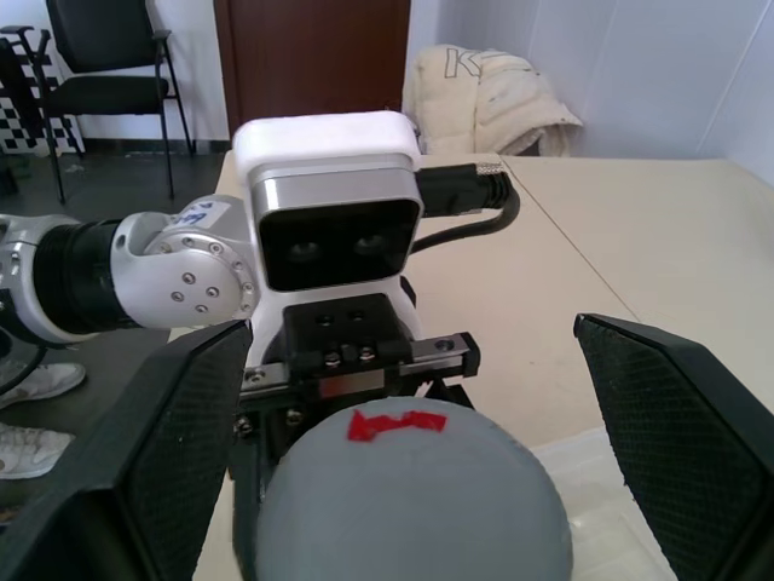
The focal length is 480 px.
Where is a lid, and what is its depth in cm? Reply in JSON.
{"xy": [411, 502], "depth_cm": 7.2}
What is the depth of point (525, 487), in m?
0.08
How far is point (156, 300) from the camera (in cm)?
21.3
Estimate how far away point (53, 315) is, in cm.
22.1
